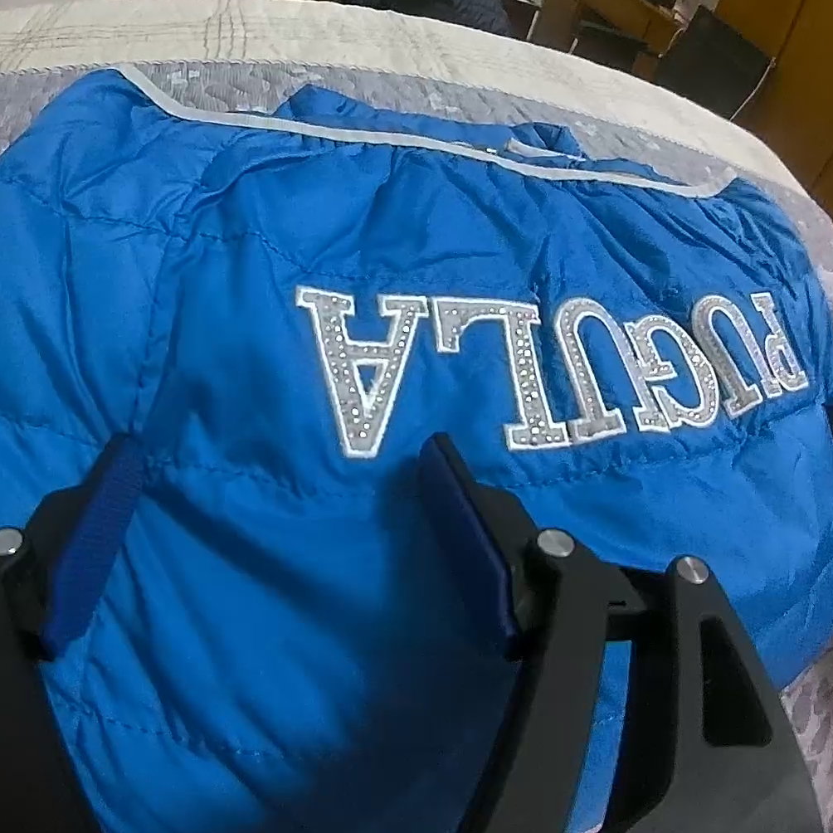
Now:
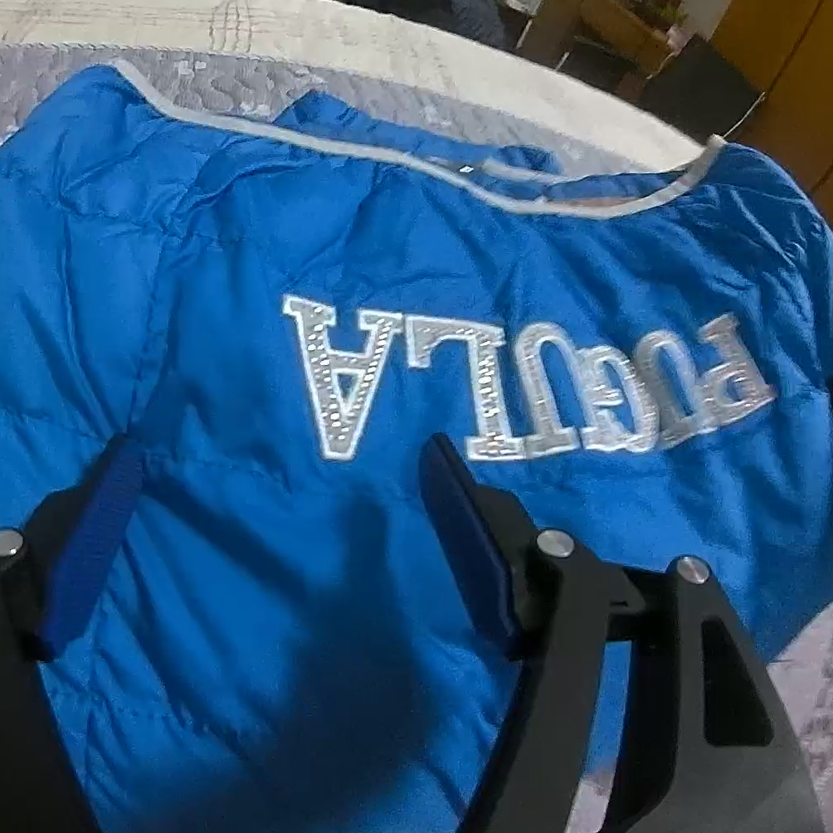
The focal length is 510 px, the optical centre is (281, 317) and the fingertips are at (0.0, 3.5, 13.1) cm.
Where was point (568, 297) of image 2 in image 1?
[610, 267]
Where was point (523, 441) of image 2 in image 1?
[567, 427]
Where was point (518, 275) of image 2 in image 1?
[552, 250]
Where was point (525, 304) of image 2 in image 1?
[561, 279]
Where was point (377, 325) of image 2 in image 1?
[401, 311]
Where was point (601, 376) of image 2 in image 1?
[652, 348]
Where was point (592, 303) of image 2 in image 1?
[638, 269]
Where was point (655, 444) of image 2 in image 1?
[717, 415]
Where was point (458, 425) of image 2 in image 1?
[495, 411]
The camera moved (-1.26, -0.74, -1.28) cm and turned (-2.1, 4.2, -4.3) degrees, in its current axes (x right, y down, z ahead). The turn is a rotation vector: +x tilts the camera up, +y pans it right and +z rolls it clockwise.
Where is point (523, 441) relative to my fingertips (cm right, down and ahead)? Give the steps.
In image 1: (567, 427)
Lens distortion: large, but it has little effect on this depth
Without the rotation = (567, 427) rotated by (2.1, -4.2, 4.3) degrees = (510, 423)
Parallax in y = 423 − 441 = -18 px
Pixels from centre = 423 − 317 = 106 px
Depth = (focal length × move down − pixels from centre × move ahead) ÷ parallax = (510 × (-0.74) − 106 × (-1.28)) ÷ (-18) = (-377.4 − (-135.68)) ÷ (-18) = -241.72 ÷ (-18) = 13.4 cm
Right of the camera ≈ 7.1 cm
Down from the camera ≈ 3.6 cm
From the fingertips = (right, down, depth) − fingertips = (7.1, 3.6, 13.4) − (0.0, 3.5, 13.1) = (7.1, 0.1, 0.3) cm
If I closed now, would that point be between the fingertips? no
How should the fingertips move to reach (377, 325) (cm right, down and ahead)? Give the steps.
In image 1: (401, 311)
Lens distortion: small
Without the rotation = (401, 311) rotated by (2.1, -4.2, 4.3) degrees = (363, 300)
Parallax in y = 300 − 325 = -25 px
Pixels from centre = 300 − 317 = -17 px
Depth = (focal length × move down − pixels from centre × move ahead) ÷ parallax = (510 × (-0.74) − (-17) × (-1.28)) ÷ (-25) = (-377.4 − 21.76) ÷ (-25) = -399.16 ÷ (-25) = 16.0 cm
Right of the camera = (x − centre x) × depth ÷ focal length = (377 − 281) × 16.0 ÷ 510 = 3.0 cm
Down from the camera = (y − centre y) × depth ÷ focal length = (325 − 317) × 16.0 ÷ 510 = 0.3 cm
From the fingertips = (right, down, depth) − fingertips = (3.0, 0.3, 16.0) − (0.0, 3.5, 13.1) = (3.0, -3.2, 2.9) cm
If I closed now, would that point be between the fingertips? no
